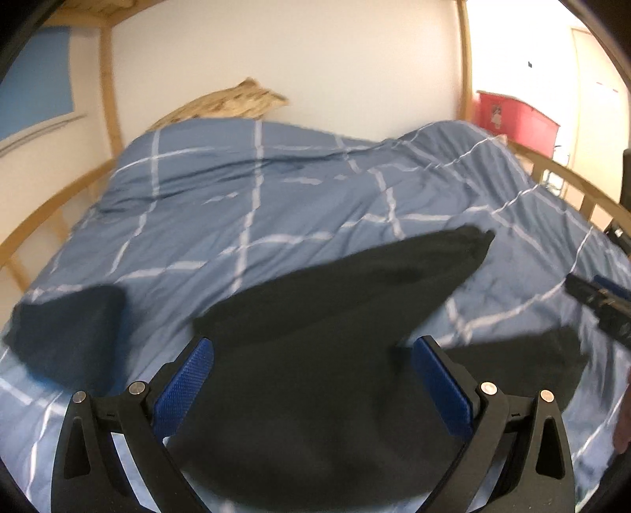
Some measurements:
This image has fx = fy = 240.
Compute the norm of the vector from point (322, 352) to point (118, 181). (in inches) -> 31.6 in
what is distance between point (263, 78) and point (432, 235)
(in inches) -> 38.2 in
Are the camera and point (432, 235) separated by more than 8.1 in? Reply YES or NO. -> YES
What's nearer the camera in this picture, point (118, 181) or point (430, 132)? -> point (118, 181)
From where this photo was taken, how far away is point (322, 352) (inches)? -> 9.5 in
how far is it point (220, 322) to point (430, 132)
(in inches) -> 42.8 in
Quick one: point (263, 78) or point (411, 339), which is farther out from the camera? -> point (263, 78)
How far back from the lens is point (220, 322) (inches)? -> 11.0 in
